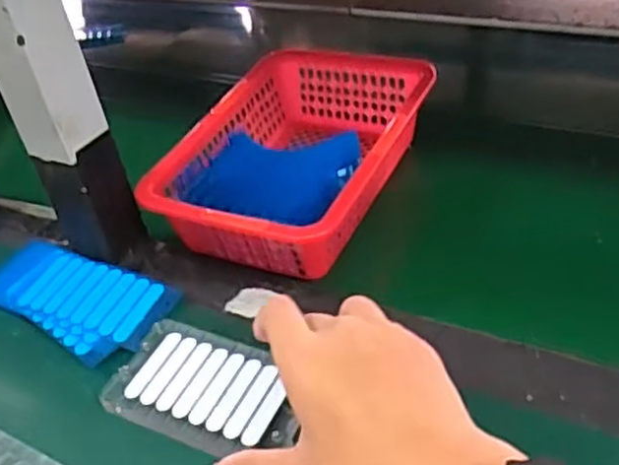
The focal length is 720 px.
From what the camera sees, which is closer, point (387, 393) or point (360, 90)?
point (387, 393)

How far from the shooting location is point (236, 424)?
40.4cm

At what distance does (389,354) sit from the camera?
336 millimetres

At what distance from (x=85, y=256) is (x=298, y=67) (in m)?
0.249

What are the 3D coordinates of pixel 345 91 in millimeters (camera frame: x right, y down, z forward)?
(32, -123, 633)

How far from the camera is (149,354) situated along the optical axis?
0.454 metres

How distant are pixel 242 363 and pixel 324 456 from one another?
127mm

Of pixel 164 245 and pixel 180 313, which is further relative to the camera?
pixel 164 245

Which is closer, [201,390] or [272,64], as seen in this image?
[201,390]

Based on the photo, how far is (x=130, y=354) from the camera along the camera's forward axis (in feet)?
1.503

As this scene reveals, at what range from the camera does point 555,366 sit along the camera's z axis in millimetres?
418

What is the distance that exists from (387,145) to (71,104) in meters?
0.213

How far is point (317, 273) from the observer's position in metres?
0.497

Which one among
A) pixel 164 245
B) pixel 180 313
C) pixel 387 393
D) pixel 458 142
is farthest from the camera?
pixel 458 142

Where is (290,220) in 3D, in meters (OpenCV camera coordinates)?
(-0.012, -0.008, 0.473)

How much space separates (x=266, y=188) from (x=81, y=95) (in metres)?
0.138

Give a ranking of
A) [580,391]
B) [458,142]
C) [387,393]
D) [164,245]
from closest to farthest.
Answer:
[387,393] < [580,391] < [164,245] < [458,142]

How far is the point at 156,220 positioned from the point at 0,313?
12.8cm

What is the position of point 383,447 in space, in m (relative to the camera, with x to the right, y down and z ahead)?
(0.031, 0.090, 0.303)

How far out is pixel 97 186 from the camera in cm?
49.0

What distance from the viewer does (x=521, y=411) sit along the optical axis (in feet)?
1.310

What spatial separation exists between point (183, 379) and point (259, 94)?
0.282 m

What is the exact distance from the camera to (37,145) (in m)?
0.466
